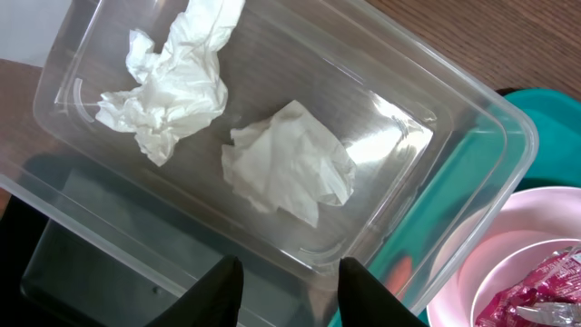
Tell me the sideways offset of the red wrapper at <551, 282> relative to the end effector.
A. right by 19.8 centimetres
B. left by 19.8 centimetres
A. right by 19.8 centimetres
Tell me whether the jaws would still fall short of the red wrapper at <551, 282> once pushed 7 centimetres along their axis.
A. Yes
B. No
A. Yes
